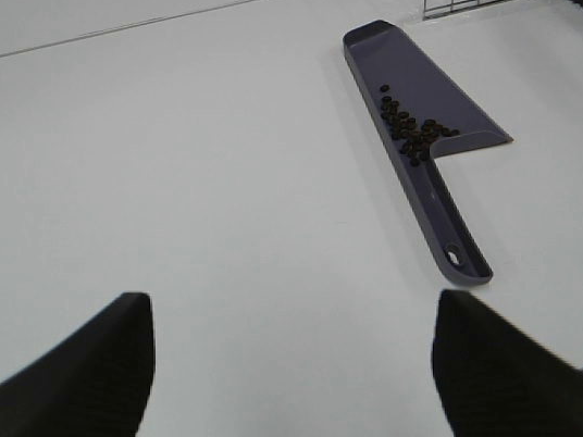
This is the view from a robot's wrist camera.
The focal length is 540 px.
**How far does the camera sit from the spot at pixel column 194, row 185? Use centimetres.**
50.3 cm.

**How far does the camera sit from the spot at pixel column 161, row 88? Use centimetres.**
59.8 cm.

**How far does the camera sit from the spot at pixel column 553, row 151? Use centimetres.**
49.3 cm.

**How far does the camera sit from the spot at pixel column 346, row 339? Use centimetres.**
39.7 cm.

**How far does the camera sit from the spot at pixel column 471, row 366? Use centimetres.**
10.2 cm.

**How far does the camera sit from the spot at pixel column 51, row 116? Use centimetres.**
58.2 cm.

